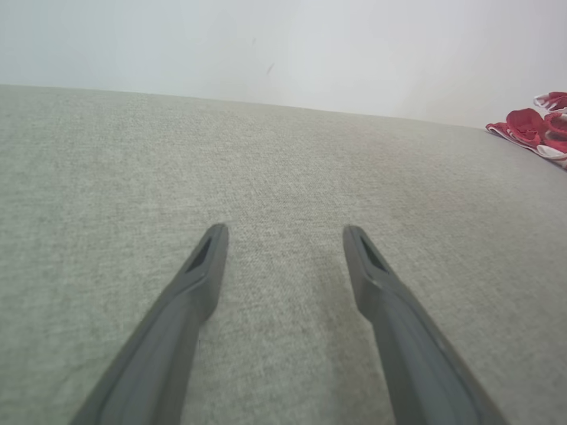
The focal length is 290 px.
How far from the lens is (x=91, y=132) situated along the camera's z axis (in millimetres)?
145

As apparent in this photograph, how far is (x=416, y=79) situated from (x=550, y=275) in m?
0.541

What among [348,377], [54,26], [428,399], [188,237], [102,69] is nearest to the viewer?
[428,399]

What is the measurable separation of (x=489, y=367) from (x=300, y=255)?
0.070 m

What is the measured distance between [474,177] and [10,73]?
20.04 inches

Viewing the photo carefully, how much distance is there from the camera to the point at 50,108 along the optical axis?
0.158m

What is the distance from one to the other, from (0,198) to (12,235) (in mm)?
22

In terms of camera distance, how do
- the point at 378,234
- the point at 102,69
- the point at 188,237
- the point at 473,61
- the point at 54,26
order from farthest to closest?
the point at 473,61
the point at 102,69
the point at 54,26
the point at 378,234
the point at 188,237

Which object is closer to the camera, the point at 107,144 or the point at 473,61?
the point at 107,144

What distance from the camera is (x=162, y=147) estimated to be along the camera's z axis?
0.147 m

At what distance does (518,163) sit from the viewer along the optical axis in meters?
0.309

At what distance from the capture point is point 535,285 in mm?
131

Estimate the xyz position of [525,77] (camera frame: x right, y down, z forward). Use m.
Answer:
(0.608, -0.339, 0.702)

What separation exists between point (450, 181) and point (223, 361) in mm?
199

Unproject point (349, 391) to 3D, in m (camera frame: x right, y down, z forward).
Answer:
(0.018, 0.048, 0.077)

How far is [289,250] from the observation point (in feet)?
0.362

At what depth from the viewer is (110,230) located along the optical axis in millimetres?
97

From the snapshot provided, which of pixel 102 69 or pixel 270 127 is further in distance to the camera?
pixel 102 69

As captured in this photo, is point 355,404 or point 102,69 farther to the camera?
point 102,69

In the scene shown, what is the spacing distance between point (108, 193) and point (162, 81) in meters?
0.349

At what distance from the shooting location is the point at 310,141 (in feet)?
0.660

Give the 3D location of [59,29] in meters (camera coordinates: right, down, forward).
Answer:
(-0.263, -0.216, 0.309)

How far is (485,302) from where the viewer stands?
0.114 metres
